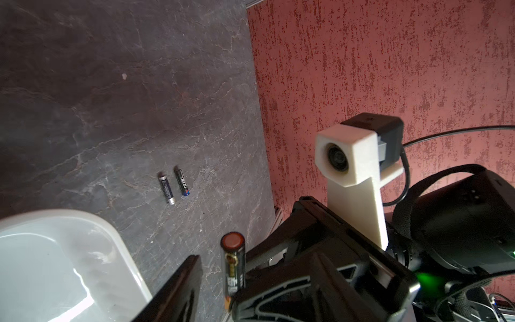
Question: How far forward, along the gripper's axis, is the battery at (233, 239) from the tips of the jaws? Report lengths in centimetres.
Answer: around 0.8 cm

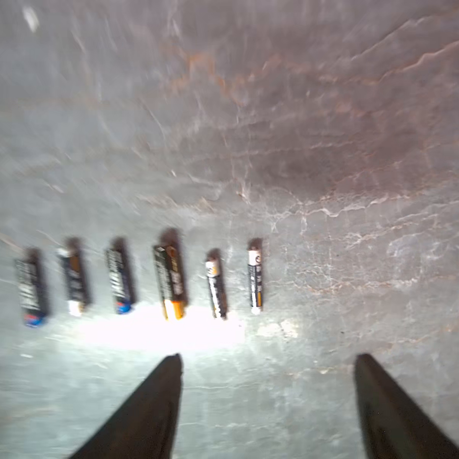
Question: How far forward, along the gripper's axis, is the black battery at (28, 270) from the tips of the jaws? Report lengths in centimetres.
Answer: around 7.6 cm

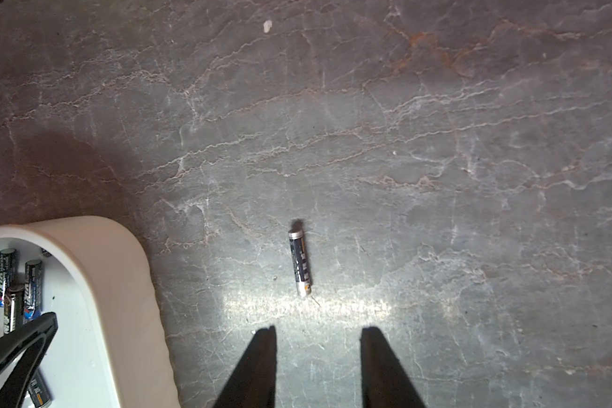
Question: How far forward, along the gripper's axis, is the battery at (298, 252) from the tips of the jaws? Report lengths in centimetres.
Answer: around 10.3 cm

